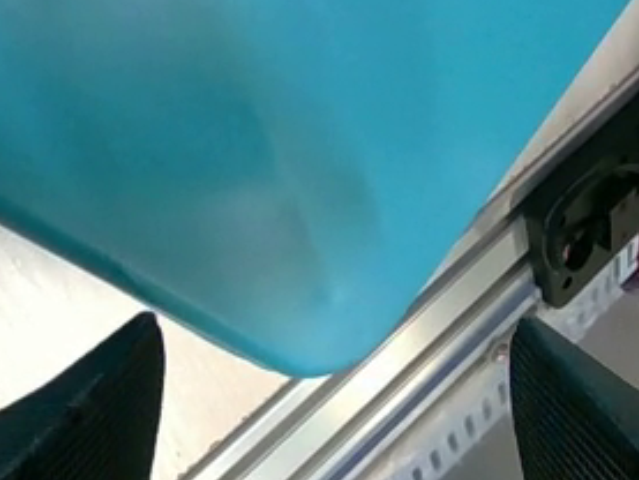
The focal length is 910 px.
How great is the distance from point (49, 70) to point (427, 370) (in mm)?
267

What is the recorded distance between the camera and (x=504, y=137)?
0.187 m

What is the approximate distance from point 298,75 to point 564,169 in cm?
23.2

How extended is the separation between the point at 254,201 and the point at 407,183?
0.036m

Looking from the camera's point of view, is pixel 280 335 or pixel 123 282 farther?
pixel 280 335

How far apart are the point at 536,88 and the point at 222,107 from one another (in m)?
0.079

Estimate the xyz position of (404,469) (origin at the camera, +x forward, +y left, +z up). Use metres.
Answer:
(0.383, -0.036, -0.097)

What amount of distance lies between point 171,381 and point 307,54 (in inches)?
5.79

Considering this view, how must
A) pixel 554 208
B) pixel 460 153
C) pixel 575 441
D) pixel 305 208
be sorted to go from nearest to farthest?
pixel 575 441
pixel 305 208
pixel 460 153
pixel 554 208

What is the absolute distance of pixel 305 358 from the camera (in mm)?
180

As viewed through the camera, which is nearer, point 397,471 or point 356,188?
point 356,188

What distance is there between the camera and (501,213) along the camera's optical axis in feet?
1.127

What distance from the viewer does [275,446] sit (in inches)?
12.47

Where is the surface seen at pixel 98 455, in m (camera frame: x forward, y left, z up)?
(0.106, 0.026, -0.025)

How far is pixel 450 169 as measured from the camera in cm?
18.1

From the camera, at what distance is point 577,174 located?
1.153 feet

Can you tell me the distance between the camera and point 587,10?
186 mm

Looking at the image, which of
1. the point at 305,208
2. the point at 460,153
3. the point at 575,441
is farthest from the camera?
the point at 460,153

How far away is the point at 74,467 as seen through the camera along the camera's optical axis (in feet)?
0.320

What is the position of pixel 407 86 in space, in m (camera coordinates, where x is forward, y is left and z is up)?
(0.161, -0.016, 0.028)

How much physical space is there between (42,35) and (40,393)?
0.144 ft

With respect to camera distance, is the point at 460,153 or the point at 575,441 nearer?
the point at 575,441

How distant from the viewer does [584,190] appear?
0.354 m
